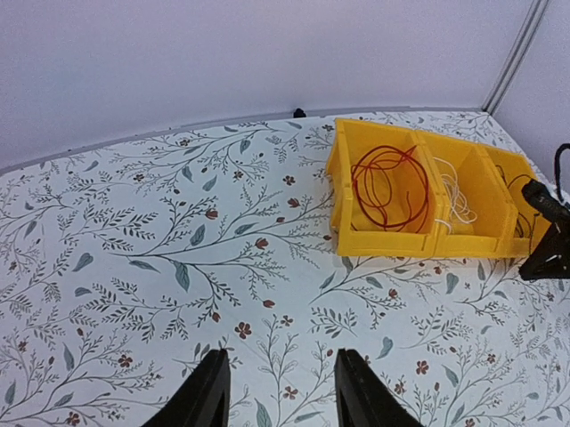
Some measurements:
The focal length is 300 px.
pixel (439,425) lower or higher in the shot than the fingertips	lower
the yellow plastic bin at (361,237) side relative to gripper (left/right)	right
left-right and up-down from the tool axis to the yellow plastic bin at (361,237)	8.4 cm to the right, then 7.9 cm down
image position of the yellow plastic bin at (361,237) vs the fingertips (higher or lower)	higher
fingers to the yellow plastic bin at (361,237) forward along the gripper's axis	21.4 cm
